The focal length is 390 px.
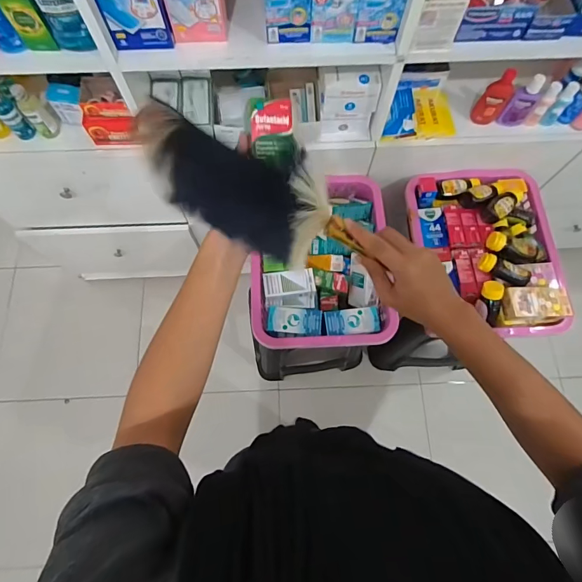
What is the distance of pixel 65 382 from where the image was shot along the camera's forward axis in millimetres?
1517

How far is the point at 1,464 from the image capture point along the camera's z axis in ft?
4.591

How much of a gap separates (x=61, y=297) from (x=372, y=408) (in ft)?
3.952

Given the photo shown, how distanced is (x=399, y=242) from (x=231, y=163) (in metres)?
0.187

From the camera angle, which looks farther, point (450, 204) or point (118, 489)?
point (450, 204)

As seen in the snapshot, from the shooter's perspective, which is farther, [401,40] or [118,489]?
[401,40]

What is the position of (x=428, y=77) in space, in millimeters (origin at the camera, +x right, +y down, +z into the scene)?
(312, -485, 888)

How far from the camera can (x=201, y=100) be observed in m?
0.805

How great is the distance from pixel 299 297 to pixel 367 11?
53.8cm

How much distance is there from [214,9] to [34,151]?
0.562 meters

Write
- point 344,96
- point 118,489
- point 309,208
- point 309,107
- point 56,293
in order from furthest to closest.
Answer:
point 56,293
point 309,107
point 344,96
point 309,208
point 118,489

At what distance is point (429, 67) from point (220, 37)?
0.529 metres

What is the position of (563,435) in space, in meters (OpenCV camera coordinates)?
(0.262, 0.139, 0.376)

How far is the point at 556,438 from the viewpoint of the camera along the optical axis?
37.9 cm

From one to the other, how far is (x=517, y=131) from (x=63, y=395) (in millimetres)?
1713

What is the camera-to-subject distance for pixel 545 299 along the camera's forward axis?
0.829m

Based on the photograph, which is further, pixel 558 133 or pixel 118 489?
pixel 558 133

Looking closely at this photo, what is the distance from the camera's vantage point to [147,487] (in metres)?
0.280

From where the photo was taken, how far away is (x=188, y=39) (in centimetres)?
65.6

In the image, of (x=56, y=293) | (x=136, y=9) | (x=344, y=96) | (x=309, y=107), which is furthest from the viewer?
(x=56, y=293)

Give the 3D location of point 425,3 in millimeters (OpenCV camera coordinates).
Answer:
(206, -441, 600)

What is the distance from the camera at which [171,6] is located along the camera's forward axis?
0.614 metres

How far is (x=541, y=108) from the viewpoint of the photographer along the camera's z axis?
0.836 metres
